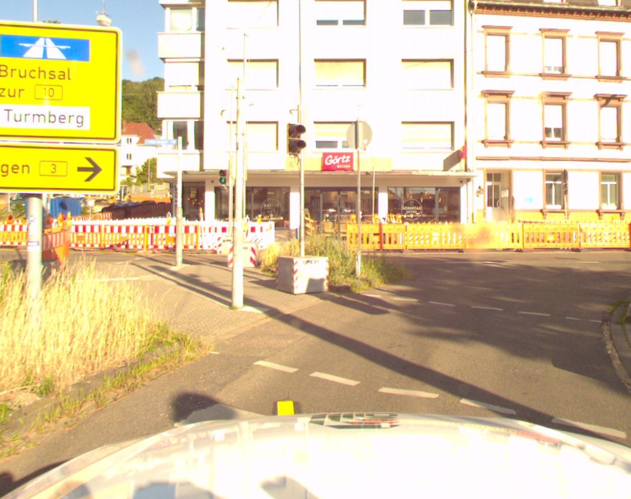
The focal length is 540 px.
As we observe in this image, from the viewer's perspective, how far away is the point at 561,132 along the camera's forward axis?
25329 mm

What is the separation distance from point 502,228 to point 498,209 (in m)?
7.51

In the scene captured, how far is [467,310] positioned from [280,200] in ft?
75.9

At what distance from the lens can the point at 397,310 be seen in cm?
808

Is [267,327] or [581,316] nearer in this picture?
[267,327]

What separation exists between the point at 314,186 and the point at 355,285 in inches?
639

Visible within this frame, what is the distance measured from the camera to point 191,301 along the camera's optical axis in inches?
353

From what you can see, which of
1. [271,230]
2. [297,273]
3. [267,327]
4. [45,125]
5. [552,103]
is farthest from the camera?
[552,103]

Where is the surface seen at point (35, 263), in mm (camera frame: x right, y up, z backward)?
(-4668, -206, -9428)

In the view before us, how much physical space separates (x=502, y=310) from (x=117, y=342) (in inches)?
211

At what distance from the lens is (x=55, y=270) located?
957cm

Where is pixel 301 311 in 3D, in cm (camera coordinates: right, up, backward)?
(-17, -87, -794)

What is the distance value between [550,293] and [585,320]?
228cm

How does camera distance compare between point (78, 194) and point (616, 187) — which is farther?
point (616, 187)

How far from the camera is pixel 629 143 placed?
26.9 ft

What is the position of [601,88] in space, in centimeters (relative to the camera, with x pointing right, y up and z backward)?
(1425, 783, -2541)

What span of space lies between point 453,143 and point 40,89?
2199 cm

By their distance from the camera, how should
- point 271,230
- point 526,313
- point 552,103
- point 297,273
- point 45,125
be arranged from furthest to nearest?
point 552,103 → point 271,230 → point 297,273 → point 526,313 → point 45,125

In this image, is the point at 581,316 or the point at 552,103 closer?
the point at 581,316

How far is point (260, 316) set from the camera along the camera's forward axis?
7681 millimetres

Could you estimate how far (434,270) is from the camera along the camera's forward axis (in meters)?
13.1

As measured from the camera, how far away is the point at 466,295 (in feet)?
30.8

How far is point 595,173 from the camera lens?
25628mm
